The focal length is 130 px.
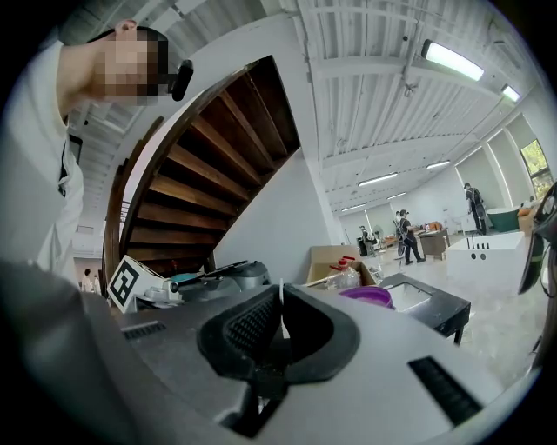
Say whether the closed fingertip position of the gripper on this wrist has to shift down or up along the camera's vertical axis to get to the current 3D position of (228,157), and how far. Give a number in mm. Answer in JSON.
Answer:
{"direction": "up", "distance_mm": 654}

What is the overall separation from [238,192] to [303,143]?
3.353ft

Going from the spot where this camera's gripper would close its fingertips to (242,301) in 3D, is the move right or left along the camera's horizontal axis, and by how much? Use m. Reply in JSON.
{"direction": "left", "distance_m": 0.019}

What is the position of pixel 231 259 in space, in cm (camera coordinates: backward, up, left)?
(-186.6, -57.3, 74.4)

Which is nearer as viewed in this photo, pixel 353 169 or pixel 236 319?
pixel 236 319

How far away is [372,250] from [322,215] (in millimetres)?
4437

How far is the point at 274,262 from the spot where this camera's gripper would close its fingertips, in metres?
1.687

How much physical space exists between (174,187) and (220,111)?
73.1cm

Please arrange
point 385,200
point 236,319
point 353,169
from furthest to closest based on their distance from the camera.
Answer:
point 385,200, point 353,169, point 236,319

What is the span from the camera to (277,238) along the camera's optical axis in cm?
173.1

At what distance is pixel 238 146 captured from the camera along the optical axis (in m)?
1.203

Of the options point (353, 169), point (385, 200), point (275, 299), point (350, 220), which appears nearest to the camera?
point (275, 299)

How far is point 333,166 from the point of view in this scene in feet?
7.429

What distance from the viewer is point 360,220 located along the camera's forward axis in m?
4.852

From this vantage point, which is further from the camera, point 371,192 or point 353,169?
point 371,192

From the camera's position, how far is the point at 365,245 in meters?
4.691

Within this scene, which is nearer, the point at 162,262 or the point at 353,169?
the point at 162,262

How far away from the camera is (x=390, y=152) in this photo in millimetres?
2047

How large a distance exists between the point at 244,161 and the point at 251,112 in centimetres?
53.2

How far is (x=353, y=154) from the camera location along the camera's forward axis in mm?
2151

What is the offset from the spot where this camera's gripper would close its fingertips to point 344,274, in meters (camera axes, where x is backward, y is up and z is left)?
(-0.758, -0.330, -0.457)

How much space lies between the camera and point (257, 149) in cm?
131.6

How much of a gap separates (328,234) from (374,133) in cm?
194.9

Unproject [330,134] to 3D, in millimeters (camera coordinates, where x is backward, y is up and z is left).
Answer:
(-1712, 1310, -729)

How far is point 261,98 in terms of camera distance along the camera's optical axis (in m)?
0.890

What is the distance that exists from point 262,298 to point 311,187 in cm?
175.1

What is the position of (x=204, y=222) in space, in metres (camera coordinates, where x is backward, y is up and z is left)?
(-1.471, -0.010, 0.943)
